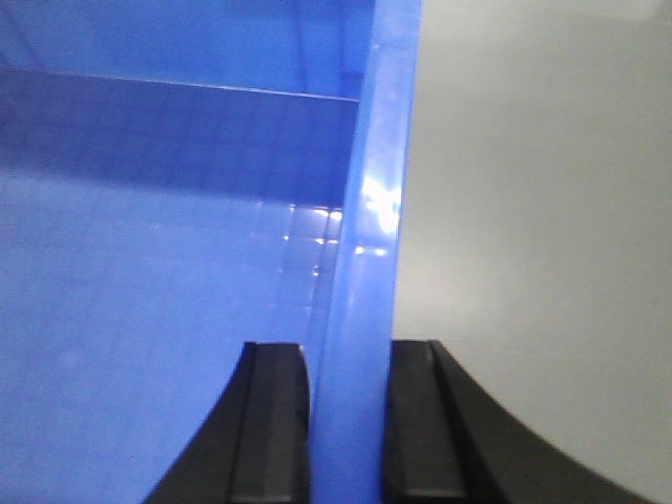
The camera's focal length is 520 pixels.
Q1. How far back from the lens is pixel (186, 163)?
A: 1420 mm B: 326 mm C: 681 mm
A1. B

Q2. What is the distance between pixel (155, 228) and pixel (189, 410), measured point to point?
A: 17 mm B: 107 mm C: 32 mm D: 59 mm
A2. B

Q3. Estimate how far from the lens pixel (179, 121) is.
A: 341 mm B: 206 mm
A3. A

